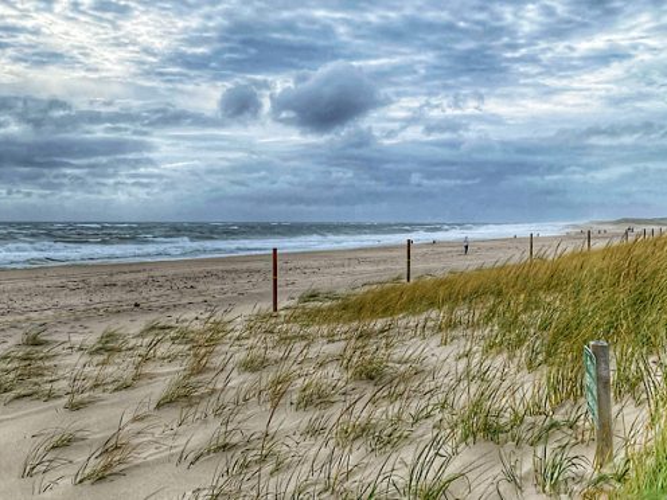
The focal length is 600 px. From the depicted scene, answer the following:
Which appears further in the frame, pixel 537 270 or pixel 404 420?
pixel 537 270

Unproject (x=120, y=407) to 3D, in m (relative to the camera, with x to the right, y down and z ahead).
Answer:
(-1.95, 1.45, 5.54)

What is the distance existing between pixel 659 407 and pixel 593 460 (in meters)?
0.49

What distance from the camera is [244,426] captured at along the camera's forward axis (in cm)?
484

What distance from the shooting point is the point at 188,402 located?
551 centimetres

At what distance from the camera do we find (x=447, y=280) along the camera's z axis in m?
10.8

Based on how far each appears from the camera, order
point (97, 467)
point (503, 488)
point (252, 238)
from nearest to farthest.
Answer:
point (503, 488)
point (97, 467)
point (252, 238)

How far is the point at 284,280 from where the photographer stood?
65.4ft

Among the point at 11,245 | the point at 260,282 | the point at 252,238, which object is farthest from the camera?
the point at 252,238

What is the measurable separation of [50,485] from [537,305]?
528 centimetres

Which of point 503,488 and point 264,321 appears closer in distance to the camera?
point 503,488

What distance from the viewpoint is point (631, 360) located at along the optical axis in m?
4.33

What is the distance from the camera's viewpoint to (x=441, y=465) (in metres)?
3.52

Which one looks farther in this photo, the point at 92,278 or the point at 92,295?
the point at 92,278

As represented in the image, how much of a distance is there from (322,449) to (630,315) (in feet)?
9.15

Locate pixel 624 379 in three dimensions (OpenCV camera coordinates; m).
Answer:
(2.10, 0.94, 4.24)

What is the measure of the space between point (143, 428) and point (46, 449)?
2.35 feet

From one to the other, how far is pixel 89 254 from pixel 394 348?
2958 cm

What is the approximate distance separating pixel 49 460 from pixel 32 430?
88 cm

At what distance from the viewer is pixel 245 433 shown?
15.4ft

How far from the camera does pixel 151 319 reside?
38.5 ft

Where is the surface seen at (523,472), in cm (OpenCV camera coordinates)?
(112, 131, 348)

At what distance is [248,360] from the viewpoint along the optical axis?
6.68m
